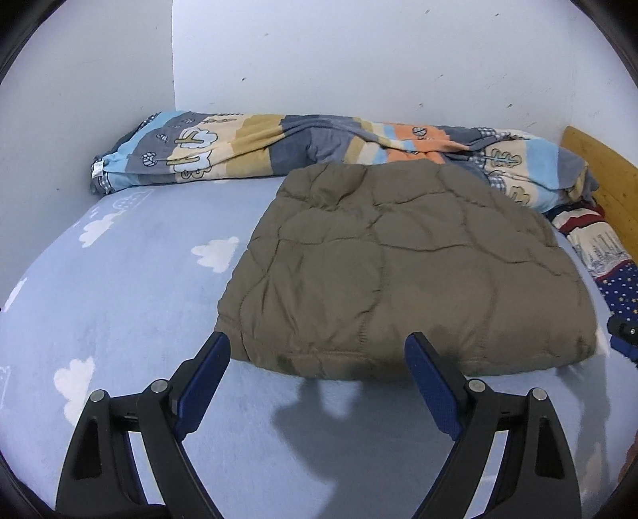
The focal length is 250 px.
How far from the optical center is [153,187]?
0.541 meters

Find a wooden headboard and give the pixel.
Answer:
(602, 176)

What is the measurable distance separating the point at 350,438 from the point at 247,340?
0.123 m

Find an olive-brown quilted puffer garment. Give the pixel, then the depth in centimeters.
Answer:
(403,272), 19.9 centimeters

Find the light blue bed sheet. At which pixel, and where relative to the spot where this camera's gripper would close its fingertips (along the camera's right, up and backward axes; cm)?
(120, 304), offset (-27.8, -1.6, -13.1)

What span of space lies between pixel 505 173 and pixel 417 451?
671 millimetres

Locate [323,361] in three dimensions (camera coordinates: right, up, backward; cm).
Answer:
(0.5, -7.2, -18.1)

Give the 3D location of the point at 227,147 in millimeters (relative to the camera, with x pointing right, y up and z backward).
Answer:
(-215, 286, -507)

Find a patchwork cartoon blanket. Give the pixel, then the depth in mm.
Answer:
(255,148), 511 mm

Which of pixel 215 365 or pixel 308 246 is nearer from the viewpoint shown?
pixel 215 365

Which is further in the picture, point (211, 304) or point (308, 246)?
point (211, 304)

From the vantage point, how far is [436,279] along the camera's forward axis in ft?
0.622

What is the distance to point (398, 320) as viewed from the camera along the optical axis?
17.8 cm

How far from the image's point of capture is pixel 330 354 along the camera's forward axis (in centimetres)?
18.0

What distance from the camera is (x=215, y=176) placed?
53.9 cm

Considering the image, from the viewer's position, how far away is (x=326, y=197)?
29.6 centimetres

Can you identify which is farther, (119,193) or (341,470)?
(119,193)

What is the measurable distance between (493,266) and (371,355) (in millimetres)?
145

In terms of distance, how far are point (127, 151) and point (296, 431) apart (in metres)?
0.781

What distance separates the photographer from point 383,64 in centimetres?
67.1

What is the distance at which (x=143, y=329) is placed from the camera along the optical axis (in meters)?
0.238
